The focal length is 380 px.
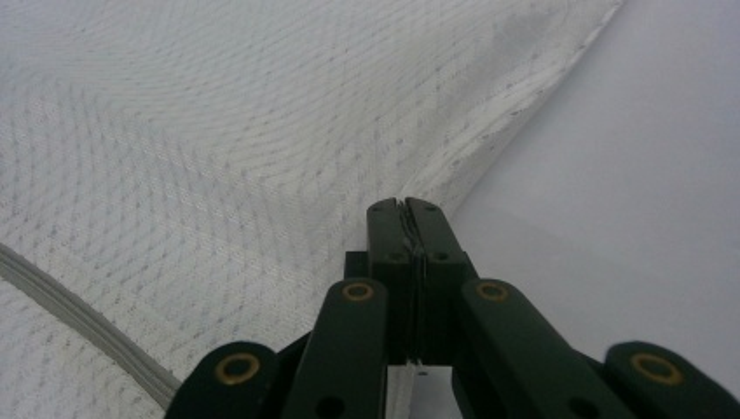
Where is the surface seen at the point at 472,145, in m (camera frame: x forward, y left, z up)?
(0.150, -0.041, 0.026)

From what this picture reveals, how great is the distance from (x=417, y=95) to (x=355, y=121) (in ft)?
0.097

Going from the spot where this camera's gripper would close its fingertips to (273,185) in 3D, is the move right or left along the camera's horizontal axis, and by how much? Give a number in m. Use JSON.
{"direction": "left", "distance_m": 0.049}

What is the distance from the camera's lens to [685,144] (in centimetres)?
14.7

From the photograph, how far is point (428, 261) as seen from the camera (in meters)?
0.080

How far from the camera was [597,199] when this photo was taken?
0.144 m

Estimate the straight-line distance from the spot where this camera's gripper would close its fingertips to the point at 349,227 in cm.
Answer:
3.7

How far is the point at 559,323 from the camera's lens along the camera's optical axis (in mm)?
131

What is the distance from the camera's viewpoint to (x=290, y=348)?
6.7cm

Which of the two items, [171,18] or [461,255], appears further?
[171,18]

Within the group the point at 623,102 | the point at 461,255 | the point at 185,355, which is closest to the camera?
the point at 461,255

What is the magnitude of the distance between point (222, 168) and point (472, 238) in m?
0.109

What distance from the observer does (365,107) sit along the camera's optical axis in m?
0.171

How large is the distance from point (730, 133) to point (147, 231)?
0.240 m

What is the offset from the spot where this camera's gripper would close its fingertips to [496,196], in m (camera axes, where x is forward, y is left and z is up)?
(0.035, -0.041, 0.014)

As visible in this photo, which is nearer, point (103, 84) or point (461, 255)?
point (461, 255)

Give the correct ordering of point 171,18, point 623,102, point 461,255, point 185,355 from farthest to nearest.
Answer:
point 171,18 → point 623,102 → point 185,355 → point 461,255

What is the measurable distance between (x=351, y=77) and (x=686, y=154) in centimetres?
14.2

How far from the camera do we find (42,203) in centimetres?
16.8

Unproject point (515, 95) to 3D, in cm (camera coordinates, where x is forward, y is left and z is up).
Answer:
(16.1, -6.3, 4.9)

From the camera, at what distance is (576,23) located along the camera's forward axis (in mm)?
170

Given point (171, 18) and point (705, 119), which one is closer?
point (705, 119)

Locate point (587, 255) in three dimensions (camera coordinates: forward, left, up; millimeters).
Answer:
(137, -79, -16)

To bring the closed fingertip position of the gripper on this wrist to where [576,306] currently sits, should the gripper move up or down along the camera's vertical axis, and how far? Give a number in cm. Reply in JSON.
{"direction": "down", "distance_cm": 2.5}

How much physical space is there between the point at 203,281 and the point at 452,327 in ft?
0.345

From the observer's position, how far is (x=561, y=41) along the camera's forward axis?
0.551 feet

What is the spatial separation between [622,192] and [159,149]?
0.195 m
